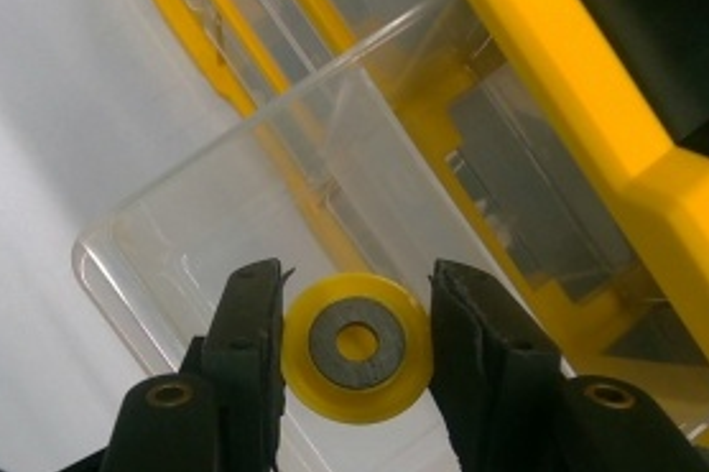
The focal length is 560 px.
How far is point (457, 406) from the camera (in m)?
0.089
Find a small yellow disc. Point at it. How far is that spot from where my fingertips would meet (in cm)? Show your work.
Where the fingertips would meet: pixel (356, 335), depth ~ 11.2 cm
Small yellow disc: pixel (355, 355), depth ~ 9.8 cm
Forward = object depth - fingertip depth = 9.8 - 11.2 = -1.4 cm
Right of the fingertips ~ -0.1 cm
Down from the fingertips ~ 0.3 cm
Total distance = sqrt(forward**2 + right**2 + down**2) = sqrt((-1.4)**2 + (-0.1)**2 + 0.3**2) = 1.4 cm
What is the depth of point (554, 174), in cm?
21.4
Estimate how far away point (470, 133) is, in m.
0.214
